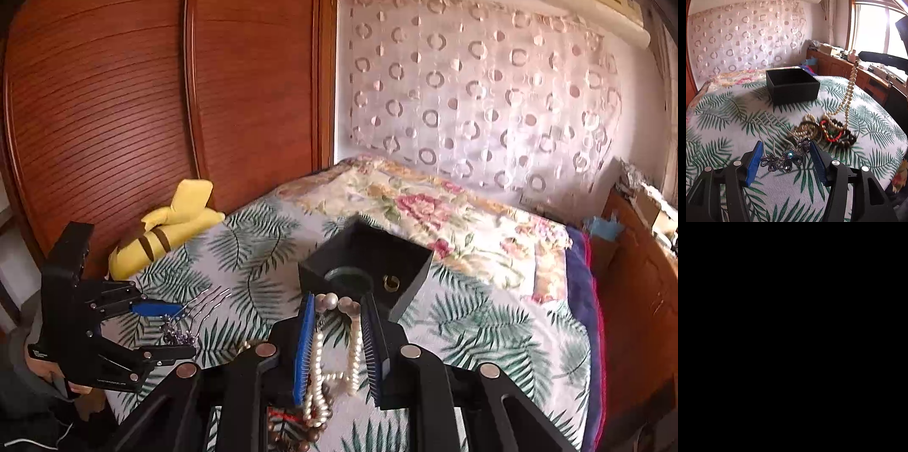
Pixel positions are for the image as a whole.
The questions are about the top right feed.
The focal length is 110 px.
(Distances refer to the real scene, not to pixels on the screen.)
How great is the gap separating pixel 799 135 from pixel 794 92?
0.11m

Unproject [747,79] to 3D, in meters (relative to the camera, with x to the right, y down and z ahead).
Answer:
(-0.556, -0.372, 1.064)

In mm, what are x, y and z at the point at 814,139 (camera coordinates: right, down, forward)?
(35, 55, 199)

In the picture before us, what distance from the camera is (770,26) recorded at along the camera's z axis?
1.44 m

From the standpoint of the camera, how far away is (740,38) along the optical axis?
135.0 cm

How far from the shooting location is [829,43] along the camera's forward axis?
1.76 metres

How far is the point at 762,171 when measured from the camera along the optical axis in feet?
0.45

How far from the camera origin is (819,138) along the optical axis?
0.20m

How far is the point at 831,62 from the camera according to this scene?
159.1 cm

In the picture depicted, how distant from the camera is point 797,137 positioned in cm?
19.3

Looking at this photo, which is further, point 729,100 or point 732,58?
point 732,58

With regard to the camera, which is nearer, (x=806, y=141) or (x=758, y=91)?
(x=806, y=141)

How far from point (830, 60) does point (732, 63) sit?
1.78 meters

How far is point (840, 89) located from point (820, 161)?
0.37 metres

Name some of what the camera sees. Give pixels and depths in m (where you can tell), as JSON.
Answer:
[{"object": "black box", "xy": [793, 85], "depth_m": 0.244}, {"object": "necklace strand", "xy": [848, 95]}, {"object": "leaf-print bedspread", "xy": [722, 123], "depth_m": 0.198}, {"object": "jeweled hair comb", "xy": [785, 160], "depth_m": 0.100}]

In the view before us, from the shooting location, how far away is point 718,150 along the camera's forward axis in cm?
14.5

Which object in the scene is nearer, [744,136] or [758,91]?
[744,136]

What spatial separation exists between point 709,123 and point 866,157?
36.9 centimetres
